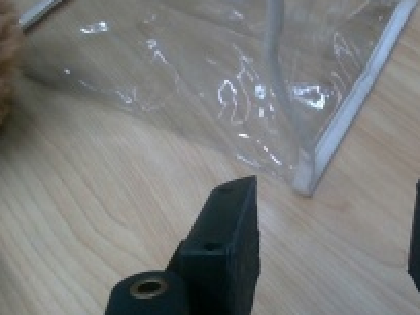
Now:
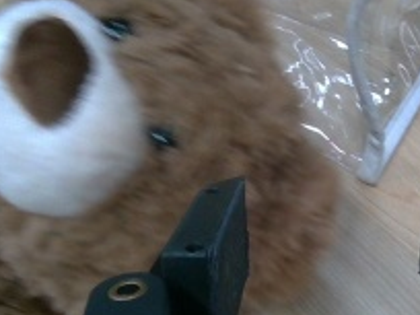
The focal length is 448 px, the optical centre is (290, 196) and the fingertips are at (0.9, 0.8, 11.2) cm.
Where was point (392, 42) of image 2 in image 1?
[325, 50]
